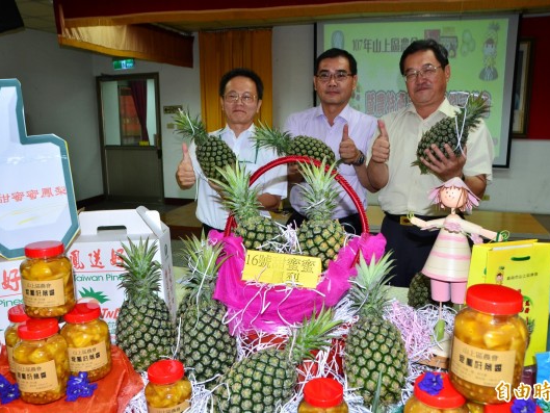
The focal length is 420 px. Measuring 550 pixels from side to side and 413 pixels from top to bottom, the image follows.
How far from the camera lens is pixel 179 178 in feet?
6.80

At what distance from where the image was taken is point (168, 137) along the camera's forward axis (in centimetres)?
765

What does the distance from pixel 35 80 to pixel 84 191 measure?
6.93 ft

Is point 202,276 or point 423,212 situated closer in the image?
point 202,276

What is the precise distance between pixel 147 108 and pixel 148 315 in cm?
748

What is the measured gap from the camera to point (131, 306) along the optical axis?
43.8 inches

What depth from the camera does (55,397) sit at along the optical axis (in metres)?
0.90

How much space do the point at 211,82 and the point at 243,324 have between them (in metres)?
6.52

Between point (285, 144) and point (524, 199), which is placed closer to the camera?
point (285, 144)

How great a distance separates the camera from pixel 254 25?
667cm

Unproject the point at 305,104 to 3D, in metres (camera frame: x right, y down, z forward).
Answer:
(0.50, -1.67, 6.89)

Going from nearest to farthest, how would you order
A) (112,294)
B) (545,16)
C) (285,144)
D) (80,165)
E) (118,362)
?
(118,362), (112,294), (285,144), (545,16), (80,165)

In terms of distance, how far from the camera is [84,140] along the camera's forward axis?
785 cm

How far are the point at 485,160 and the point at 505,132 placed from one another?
4.83m

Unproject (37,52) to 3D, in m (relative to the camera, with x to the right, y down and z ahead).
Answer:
(-3.79, -2.46, 6.72)

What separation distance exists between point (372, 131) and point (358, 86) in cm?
433

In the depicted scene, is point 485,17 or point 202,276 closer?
point 202,276

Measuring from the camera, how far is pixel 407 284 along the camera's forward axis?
86.5 inches

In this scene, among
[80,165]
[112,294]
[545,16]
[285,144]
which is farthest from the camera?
[80,165]

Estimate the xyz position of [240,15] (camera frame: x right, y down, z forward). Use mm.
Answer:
(-290, -1622, 3562)

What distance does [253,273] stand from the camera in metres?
1.11

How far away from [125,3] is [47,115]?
397 cm

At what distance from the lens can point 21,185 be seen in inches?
45.3
